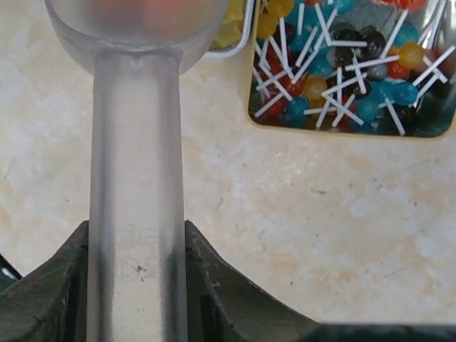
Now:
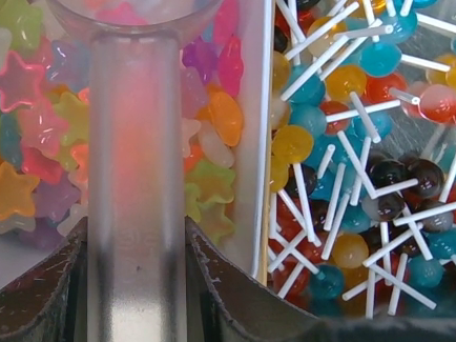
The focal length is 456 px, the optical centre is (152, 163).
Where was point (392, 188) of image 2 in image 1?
[346, 43]
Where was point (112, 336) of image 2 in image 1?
moved
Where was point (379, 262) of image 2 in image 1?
[333, 95]
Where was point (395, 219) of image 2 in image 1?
[346, 66]
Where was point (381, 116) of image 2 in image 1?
out of view
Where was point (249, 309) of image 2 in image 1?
on the gripper
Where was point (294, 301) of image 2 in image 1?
[273, 116]
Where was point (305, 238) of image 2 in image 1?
[285, 75]
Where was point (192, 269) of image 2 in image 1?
on the gripper
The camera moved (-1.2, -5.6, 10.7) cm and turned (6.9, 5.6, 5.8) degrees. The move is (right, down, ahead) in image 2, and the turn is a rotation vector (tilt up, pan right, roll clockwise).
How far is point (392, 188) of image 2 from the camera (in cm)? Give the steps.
Match in image 1: (346, 43)
Lens distortion: small
Corrected for the turn = (346, 43) rotated by (-6.9, -5.6, -5.8) degrees = (282, 88)
Disparity in x = 282 − 392 = -110 px
Pixels from centre = 282 − 152 = 130 px
Depth = (focal length × move right − pixels from centre × move ahead) / disparity = (456 × (-1.2) − 130 × 10.7) / (-110) = (-547.2 − 1391) / (-110) = -1938.2 / (-110) = 17.6 cm
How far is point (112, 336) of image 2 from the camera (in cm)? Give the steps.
Match in image 1: it moved, so can't triangulate
Depth ≈ 10.5 cm
